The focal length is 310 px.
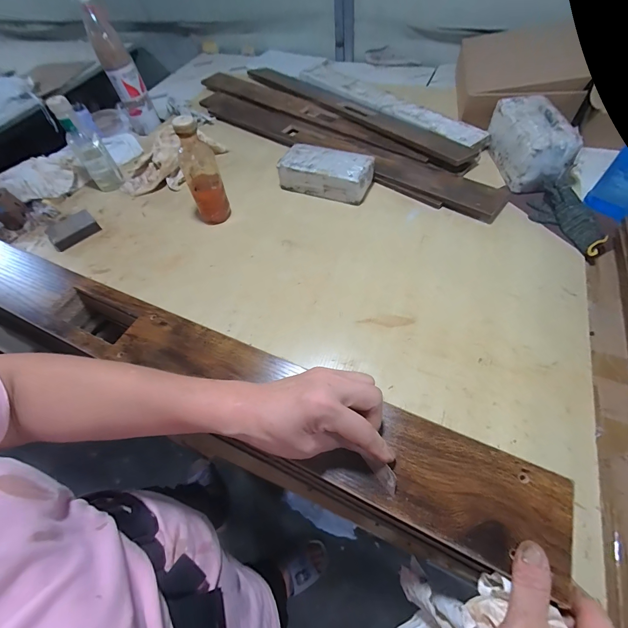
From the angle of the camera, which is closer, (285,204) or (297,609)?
(285,204)

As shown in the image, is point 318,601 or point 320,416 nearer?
point 320,416

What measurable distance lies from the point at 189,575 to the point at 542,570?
0.297m

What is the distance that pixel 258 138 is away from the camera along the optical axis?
88.6 cm

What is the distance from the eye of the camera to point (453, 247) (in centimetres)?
60.1

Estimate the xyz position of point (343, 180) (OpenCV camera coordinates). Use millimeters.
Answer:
(62, -282, 653)

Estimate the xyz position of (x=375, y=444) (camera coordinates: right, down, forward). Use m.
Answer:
(0.049, 0.105, 0.247)

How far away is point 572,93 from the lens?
27.49 inches

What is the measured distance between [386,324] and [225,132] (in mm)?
773

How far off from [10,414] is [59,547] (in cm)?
11.7

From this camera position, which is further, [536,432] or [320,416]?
[536,432]

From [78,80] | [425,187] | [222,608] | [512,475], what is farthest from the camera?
[78,80]

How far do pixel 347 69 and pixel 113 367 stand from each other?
1296 millimetres

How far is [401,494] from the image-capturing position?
257 mm

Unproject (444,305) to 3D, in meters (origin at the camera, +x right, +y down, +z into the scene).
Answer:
(0.223, -0.015, 0.526)

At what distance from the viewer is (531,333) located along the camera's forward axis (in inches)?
19.24

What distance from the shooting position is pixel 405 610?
0.887 m

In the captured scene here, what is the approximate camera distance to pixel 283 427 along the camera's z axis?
0.779ft

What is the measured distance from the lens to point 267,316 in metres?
0.541

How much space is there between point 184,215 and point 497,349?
27.00 inches

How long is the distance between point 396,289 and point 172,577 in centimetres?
47.8

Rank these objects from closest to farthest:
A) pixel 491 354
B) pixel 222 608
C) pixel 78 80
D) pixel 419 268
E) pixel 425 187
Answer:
1. pixel 222 608
2. pixel 491 354
3. pixel 419 268
4. pixel 425 187
5. pixel 78 80

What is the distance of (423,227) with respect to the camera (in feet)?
2.064
